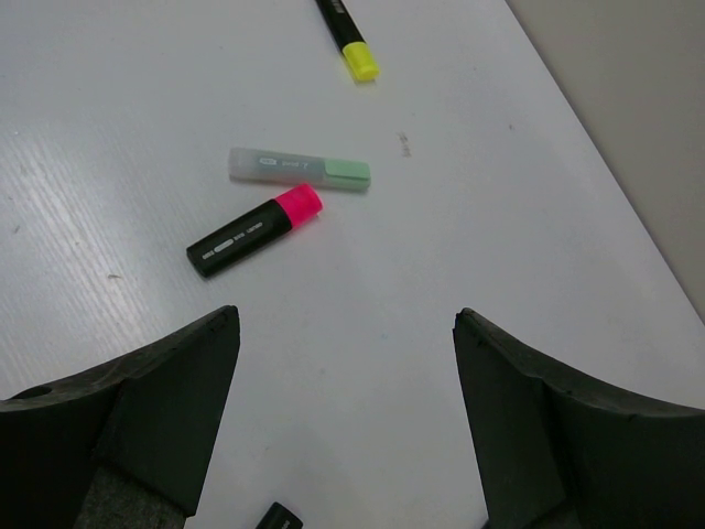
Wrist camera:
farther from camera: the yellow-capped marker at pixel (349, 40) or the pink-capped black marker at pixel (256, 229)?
That's the yellow-capped marker.
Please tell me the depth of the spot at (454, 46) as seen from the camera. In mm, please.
That's 504 mm.
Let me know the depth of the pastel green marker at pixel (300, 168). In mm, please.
It's roughly 338 mm from the lens.
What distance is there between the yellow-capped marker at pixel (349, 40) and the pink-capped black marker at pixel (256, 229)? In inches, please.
Straight line: 8.7 in.
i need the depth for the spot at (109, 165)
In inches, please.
Roughly 11.2 in.
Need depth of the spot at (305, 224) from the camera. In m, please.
It's roughly 0.340 m from the lens.
